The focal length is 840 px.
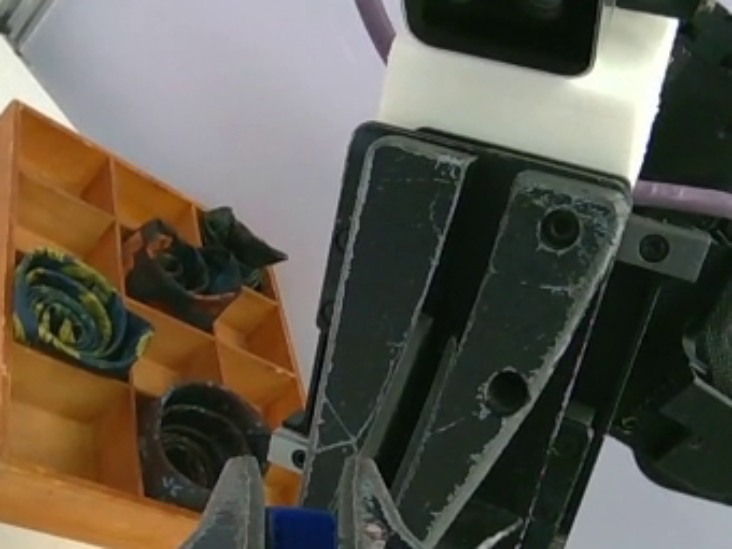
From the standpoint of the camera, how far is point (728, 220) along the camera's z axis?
0.796 feet

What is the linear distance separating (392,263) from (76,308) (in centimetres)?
41.9

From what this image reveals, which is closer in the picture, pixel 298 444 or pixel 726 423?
pixel 298 444

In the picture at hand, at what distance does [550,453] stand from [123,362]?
1.211ft

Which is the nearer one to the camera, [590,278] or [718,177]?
[590,278]

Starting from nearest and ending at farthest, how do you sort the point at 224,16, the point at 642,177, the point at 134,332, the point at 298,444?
the point at 298,444, the point at 642,177, the point at 134,332, the point at 224,16

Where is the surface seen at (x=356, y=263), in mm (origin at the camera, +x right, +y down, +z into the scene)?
(-2, -2, 171)

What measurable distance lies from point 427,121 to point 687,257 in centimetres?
6.1

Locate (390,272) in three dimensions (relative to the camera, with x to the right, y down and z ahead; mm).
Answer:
(5, 0, 169)

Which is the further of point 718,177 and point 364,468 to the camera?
point 718,177

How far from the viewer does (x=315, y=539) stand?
0.396 feet

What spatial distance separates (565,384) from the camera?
17.1 cm

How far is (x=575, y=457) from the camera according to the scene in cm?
18.9

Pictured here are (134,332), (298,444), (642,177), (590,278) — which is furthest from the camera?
(134,332)

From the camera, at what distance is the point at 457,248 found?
0.569 ft

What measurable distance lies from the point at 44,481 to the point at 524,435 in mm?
328

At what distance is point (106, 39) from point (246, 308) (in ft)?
1.084

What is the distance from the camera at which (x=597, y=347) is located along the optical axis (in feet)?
0.629

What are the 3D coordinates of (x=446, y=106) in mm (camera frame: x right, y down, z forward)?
(17, -35, 184)

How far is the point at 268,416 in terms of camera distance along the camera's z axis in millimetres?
664

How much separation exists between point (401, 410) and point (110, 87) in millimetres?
762

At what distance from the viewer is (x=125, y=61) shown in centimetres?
84.0

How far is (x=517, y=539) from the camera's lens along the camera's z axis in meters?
0.184
